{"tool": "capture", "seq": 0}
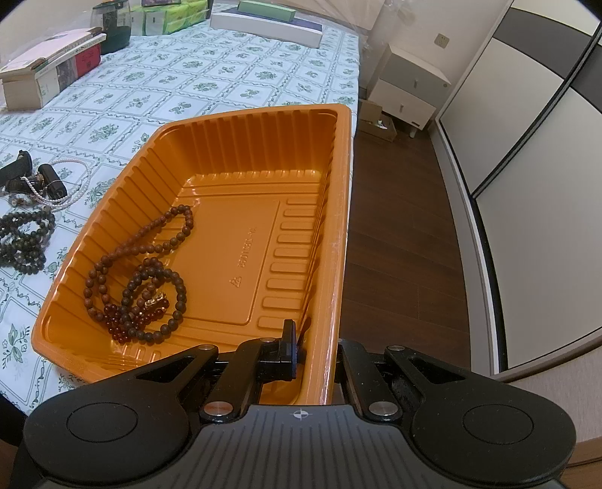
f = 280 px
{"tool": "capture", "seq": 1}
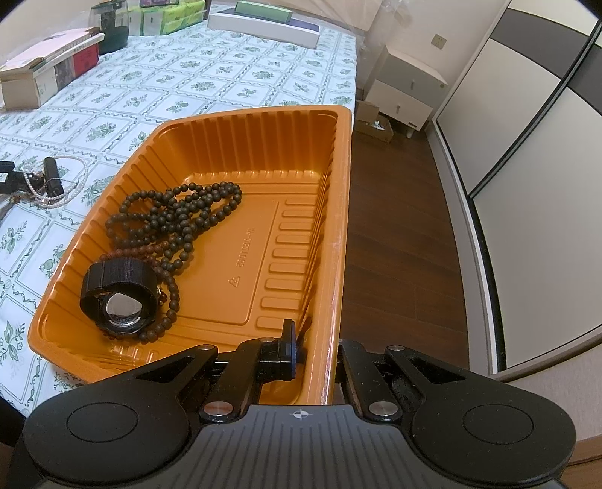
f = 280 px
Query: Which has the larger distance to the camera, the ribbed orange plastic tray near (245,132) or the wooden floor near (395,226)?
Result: wooden floor
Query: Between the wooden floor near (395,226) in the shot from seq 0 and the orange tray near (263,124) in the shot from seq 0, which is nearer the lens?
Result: orange tray
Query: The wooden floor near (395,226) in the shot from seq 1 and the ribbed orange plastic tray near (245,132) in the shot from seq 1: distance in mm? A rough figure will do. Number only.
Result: 971
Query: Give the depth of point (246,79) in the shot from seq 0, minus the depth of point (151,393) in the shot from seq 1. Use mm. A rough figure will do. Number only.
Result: 403
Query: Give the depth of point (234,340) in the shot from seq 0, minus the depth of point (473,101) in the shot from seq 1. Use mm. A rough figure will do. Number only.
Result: -1039
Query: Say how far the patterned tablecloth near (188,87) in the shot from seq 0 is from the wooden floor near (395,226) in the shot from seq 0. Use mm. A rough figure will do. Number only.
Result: 933
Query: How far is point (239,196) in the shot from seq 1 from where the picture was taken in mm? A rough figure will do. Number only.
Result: 251
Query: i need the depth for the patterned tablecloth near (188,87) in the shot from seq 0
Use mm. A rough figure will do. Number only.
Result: 403
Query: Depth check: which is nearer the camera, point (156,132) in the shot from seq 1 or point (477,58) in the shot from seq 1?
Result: point (156,132) in the shot from seq 1
